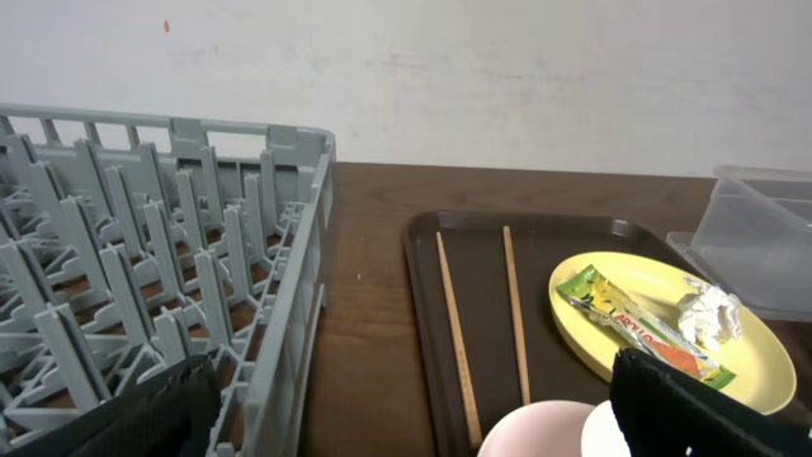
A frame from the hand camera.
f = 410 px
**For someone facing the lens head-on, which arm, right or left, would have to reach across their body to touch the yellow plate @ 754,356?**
Right

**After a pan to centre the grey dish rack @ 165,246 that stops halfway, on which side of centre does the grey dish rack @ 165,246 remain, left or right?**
Left

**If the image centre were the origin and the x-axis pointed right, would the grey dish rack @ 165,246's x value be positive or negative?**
Negative

